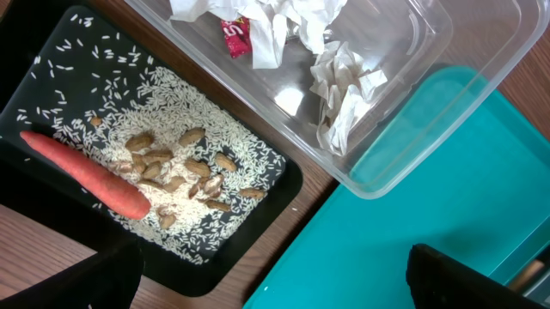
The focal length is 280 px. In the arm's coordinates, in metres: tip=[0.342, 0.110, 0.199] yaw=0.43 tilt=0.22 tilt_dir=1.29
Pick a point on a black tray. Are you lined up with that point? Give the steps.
Black tray: at (39, 193)
Where the gripper would land: (246, 132)
Error right in the picture ≈ -0.204 m
Error up in the picture ≈ -0.054 m
Picture right, in the arm's axes = (cos(yaw), sin(yaw)) = (cos(0.43), sin(0.43)) = (0.909, 0.417)
Picture up, in the arm's axes = (-sin(yaw), cos(yaw)) = (-0.417, 0.909)
Move = error right · picture right + error up · picture up = -0.204 · (0.909, 0.417) + (-0.054) · (-0.417, 0.909) = (-0.163, -0.134) m
New position = tip + move = (0.342, 0.110) + (-0.163, -0.134) = (0.179, -0.024) m
Length of the move = √((-0.163)² + (-0.134)²) = 0.211 m
Lined up (within 0.02 m)? 0.211 ≥ 0.02, so no
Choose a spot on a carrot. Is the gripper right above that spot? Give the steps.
Carrot: at (117, 193)
Where the gripper would land: (246, 132)
Error right in the picture ≈ -0.127 m
Error up in the picture ≈ -0.053 m
Picture right, in the arm's axes = (cos(yaw), sin(yaw)) = (cos(0.43), sin(0.43)) = (0.909, 0.417)
Picture up, in the arm's axes = (-sin(yaw), cos(yaw)) = (-0.417, 0.909)
Move = error right · picture right + error up · picture up = -0.127 · (0.909, 0.417) + (-0.053) · (-0.417, 0.909) = (-0.093, -0.101) m
New position = tip + move = (0.342, 0.110) + (-0.093, -0.101) = (0.249, 0.009) m
Length of the move = √((-0.093)² + (-0.101)²) = 0.137 m
Lined up (within 0.02 m)? 0.137 ≥ 0.02, so no
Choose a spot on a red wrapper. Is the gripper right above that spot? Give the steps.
Red wrapper: at (235, 28)
Where the gripper would land: (246, 132)
Error right in the picture ≈ -0.008 m
Error up in the picture ≈ 0.094 m
Picture right, in the arm's axes = (cos(yaw), sin(yaw)) = (cos(0.43), sin(0.43)) = (0.909, 0.417)
Picture up, in the arm's axes = (-sin(yaw), cos(yaw)) = (-0.417, 0.909)
Move = error right · picture right + error up · picture up = -0.008 · (0.909, 0.417) + 0.094 · (-0.417, 0.909) = (-0.046, 0.082) m
New position = tip + move = (0.342, 0.110) + (-0.046, 0.082) = (0.296, 0.192) m
Length of the move = √((-0.046)² + 0.082²) = 0.094 m
Lined up (within 0.02 m)? 0.094 ≥ 0.02, so no
